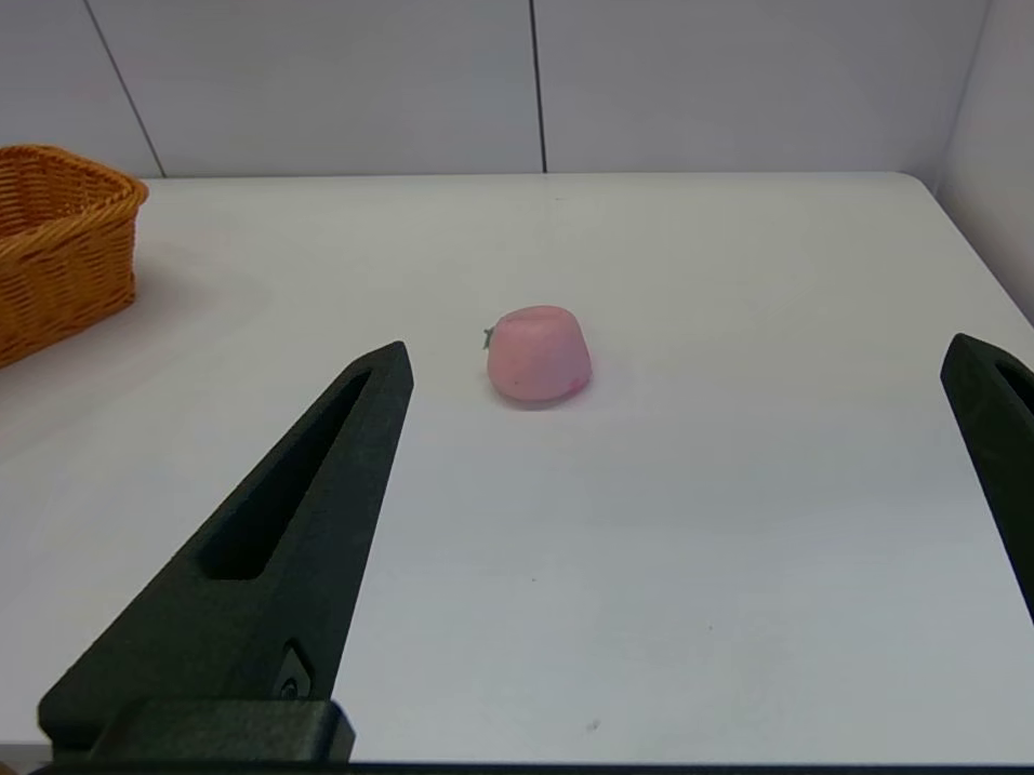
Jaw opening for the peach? around 6.4 centimeters
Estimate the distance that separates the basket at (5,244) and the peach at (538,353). around 37.9 centimeters
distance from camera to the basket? around 45.8 centimeters
